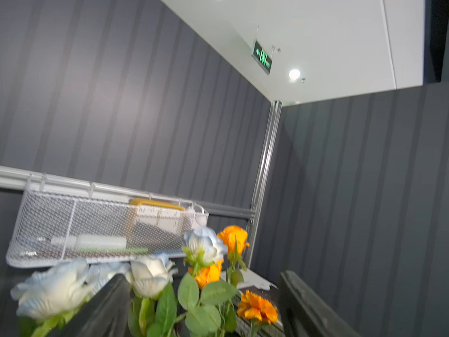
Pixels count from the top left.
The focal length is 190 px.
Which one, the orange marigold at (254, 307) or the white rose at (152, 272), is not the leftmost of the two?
the orange marigold
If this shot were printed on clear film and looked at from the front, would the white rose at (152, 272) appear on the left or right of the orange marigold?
left
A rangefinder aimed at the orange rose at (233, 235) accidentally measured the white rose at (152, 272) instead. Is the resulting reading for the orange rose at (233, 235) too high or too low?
too low
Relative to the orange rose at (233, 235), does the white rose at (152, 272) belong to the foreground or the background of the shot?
the foreground
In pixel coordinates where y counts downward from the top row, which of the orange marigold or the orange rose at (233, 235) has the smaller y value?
the orange rose
